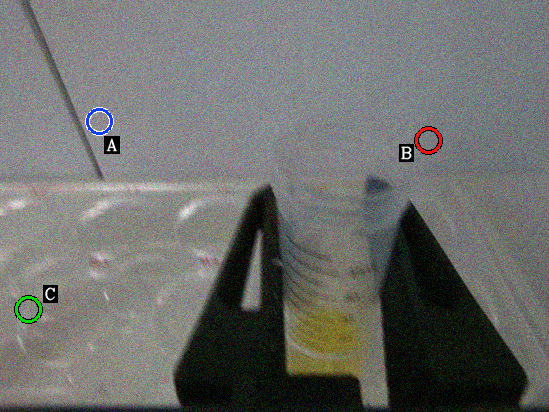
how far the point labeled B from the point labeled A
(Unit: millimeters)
220
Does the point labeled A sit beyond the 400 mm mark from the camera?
Nope
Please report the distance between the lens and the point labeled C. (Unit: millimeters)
187
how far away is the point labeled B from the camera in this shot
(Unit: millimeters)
255
